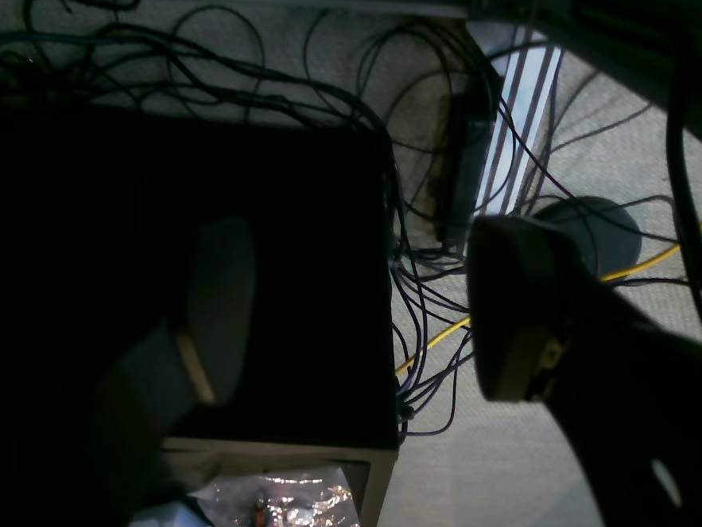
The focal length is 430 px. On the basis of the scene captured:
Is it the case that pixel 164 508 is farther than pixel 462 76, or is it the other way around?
pixel 462 76

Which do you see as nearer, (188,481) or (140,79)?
(188,481)

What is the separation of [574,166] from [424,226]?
0.845 feet

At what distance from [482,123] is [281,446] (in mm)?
516

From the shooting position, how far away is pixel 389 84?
0.623 m

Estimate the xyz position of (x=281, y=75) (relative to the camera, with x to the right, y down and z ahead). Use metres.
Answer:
(-0.098, -0.270, 0.629)

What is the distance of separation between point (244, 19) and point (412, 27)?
0.227m

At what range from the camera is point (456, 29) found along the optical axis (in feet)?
1.881

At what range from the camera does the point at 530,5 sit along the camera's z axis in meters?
0.481

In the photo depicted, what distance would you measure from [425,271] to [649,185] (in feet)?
1.288

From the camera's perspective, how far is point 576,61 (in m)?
0.596

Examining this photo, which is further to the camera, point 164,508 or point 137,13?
point 137,13

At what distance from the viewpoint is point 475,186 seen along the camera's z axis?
0.655 m

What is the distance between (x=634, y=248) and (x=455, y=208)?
1.091ft

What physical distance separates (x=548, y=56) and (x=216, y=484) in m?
0.620

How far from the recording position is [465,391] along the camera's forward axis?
1.064m

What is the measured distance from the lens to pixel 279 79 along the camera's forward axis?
0.631m

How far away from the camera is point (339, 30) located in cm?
59.1

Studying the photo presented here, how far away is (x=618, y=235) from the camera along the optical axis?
0.709 meters

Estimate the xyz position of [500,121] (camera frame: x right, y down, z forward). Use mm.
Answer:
(215, -203, 612)

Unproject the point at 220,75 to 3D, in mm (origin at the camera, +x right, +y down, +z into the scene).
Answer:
(-186, -270, 634)
